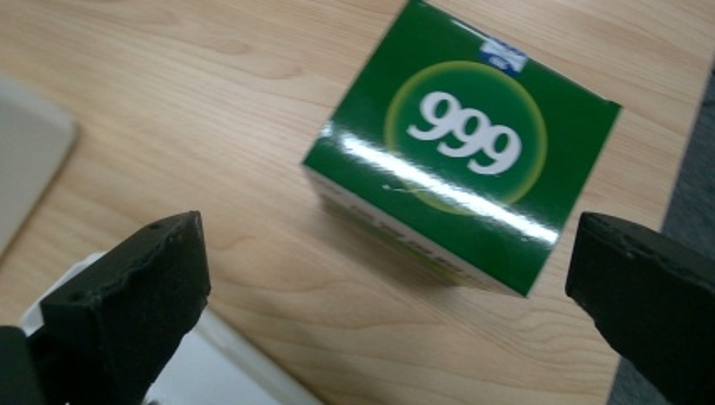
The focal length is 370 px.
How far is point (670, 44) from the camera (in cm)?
21.2
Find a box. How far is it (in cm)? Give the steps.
Location: (464, 184)
Endpoints: (347, 91), (570, 211)
Size in the image = √((570 - 347)² + (211 - 91)²) = 253 px
Real size ≈ 8.4 cm
Distance from the camera = focal length · real size / size in the image = 370 · 8.4 / 253 = 12.3 cm
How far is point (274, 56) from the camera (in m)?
0.210
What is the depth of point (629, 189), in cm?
19.8
